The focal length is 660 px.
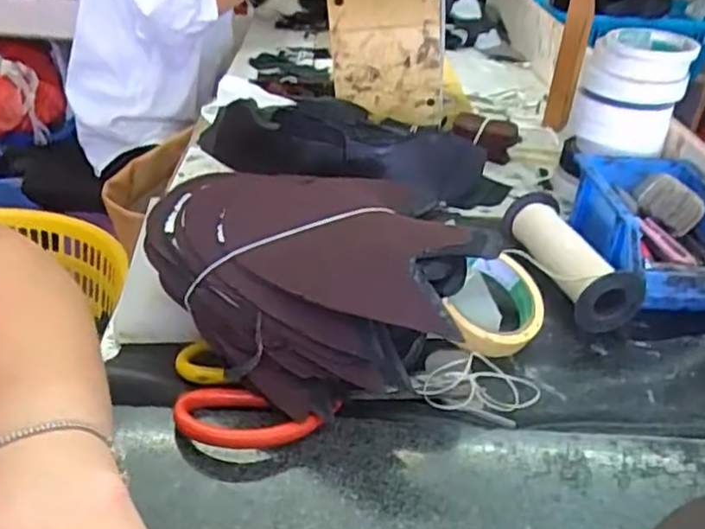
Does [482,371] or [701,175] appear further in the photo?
[701,175]

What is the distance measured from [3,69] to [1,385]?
199.5 cm

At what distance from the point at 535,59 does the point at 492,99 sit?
11.51 inches

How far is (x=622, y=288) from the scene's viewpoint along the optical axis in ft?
1.750

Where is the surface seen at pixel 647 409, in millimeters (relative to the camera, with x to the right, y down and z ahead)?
(209, 102, 472)

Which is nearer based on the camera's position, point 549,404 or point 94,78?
point 549,404

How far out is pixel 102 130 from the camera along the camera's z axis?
48.95 inches

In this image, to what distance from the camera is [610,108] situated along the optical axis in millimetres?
723

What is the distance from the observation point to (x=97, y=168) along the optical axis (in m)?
1.305

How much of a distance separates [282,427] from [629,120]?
0.565 metres

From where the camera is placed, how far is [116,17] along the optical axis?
1171 millimetres

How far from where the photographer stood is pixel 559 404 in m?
0.473

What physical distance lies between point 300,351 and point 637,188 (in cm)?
46.0

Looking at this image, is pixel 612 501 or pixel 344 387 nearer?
pixel 612 501

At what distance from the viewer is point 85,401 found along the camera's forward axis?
25.7 centimetres

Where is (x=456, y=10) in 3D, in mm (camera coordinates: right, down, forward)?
(274, -667, 1722)

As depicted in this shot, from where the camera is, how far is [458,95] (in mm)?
1018

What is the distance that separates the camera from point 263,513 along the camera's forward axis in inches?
14.13

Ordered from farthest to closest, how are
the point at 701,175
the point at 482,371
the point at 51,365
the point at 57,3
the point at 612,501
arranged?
the point at 57,3 > the point at 701,175 > the point at 482,371 > the point at 612,501 > the point at 51,365

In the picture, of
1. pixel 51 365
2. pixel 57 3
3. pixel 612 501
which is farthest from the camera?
pixel 57 3

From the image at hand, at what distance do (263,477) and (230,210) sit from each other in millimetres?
201

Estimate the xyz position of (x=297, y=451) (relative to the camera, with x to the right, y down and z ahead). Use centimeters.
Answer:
(-3.3, 11.1, 39.8)

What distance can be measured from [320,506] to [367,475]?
3.5 cm
